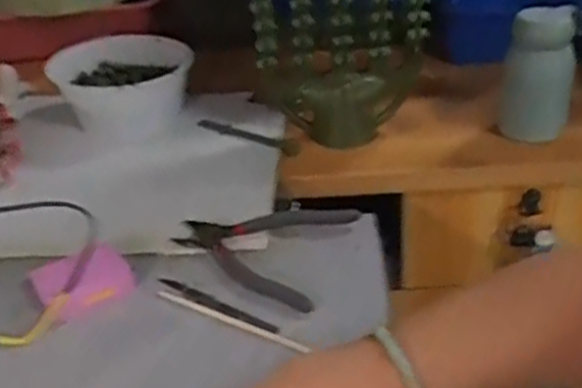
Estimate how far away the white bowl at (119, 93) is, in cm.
90.6
